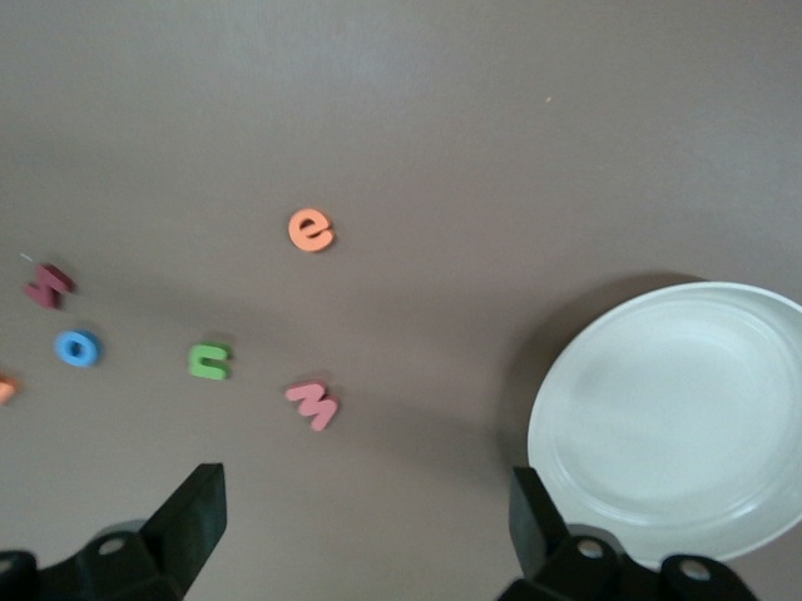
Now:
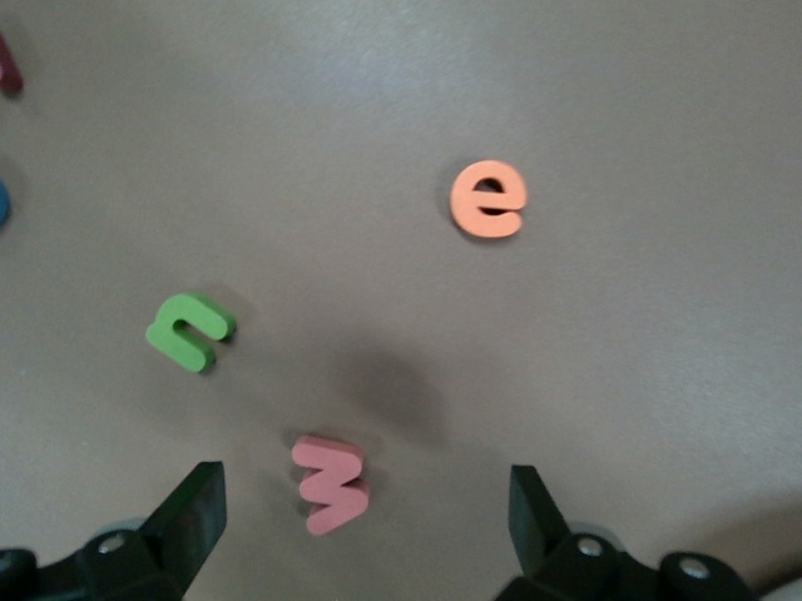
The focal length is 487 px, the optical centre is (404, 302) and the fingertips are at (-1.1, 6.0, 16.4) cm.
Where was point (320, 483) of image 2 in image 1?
[307, 405]
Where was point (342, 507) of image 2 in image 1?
[325, 411]
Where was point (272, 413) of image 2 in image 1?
[269, 381]
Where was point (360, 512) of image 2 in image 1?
[335, 410]
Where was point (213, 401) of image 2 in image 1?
[238, 388]
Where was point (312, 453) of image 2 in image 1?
[296, 392]
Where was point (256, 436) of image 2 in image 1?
[267, 396]
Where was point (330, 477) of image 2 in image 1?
[310, 400]
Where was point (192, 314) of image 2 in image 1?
[205, 353]
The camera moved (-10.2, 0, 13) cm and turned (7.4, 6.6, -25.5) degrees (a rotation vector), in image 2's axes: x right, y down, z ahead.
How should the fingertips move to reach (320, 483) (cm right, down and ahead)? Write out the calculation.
Same point in image 1: (307, 405)
Lens distortion: small
Without the rotation = (307, 405) rotated by (-7.4, -6.6, 25.5) degrees = (193, 407)
Disparity in x = 193 - 320 = -127 px
Pixels from centre = 193 - 404 = -211 px
Depth = (focal length * move right - pixels from centre * move ahead) / disparity = (487 * (-10.2) - (-211) * 13) / (-127) = (-4967.4 - (-2743)) / (-127) = -2224.4 / (-127) = 17.5 cm
Right of the camera = (x - centre x) * depth / focal length = (320 - 404) * 17.5 / 487 = -3.0 cm
Down from the camera = (y - centre y) * depth / focal length = (483 - 302) * 17.5 / 487 = 6.5 cm
From the fingertips = (right, down, depth) - fingertips = (-3.0, 6.5, 17.5) - (-1.1, 6.0, 16.4) = (-1.9, 0.5, 1.1) cm
Is that point where the fingertips would close? maybe
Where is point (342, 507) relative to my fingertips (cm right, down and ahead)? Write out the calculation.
Same point in image 1: (325, 411)
Lens distortion: small
Without the rotation = (325, 411) rotated by (-7.4, -6.6, 25.5) degrees = (207, 421)
Disparity in x = 207 - 342 = -135 px
Pixels from centre = 207 - 404 = -197 px
Depth = (focal length * move right - pixels from centre * move ahead) / disparity = (487 * (-10.2) - (-197) * 13) / (-135) = (-4967.4 - (-2561)) / (-135) = -2406.4 / (-135) = 17.8 cm
Right of the camera = (x - centre x) * depth / focal length = (342 - 404) * 17.8 / 487 = -2.3 cm
Down from the camera = (y - centre y) * depth / focal length = (507 - 302) * 17.8 / 487 = 7.5 cm
From the fingertips = (right, down, depth) - fingertips = (-2.3, 7.5, 17.8) - (-1.1, 6.0, 16.4) = (-1.2, 1.5, 1.4) cm
Is that point where the fingertips would close? maybe
